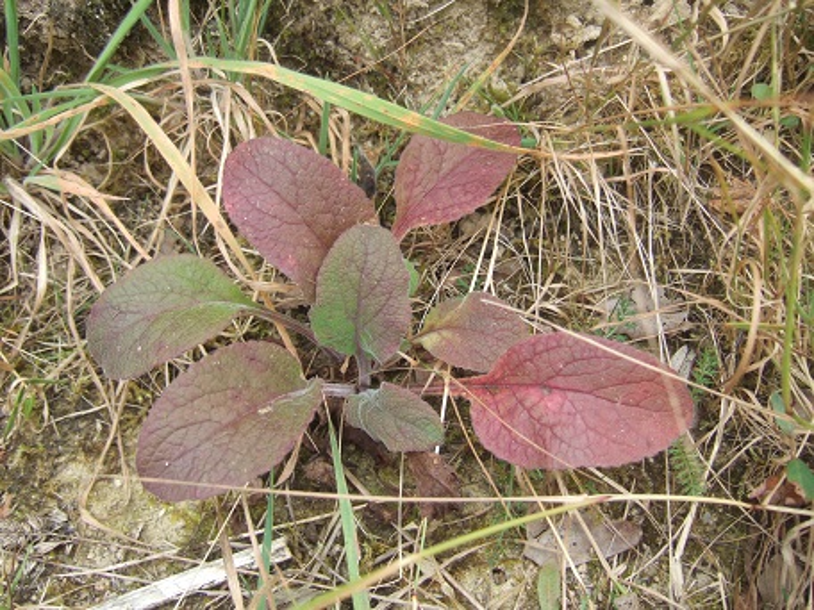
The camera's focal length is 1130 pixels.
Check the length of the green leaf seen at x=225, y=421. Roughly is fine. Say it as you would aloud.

fifty-five millimetres

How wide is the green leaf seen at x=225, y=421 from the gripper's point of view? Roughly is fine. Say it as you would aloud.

thirty-seven millimetres

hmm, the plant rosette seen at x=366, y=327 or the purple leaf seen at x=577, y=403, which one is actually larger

the plant rosette

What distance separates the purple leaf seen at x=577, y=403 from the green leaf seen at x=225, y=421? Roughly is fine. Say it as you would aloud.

one hundred three millimetres

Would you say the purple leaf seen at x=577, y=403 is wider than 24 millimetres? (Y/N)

Y

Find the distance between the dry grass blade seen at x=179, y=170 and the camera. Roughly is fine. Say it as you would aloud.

three hundred forty-eight millimetres

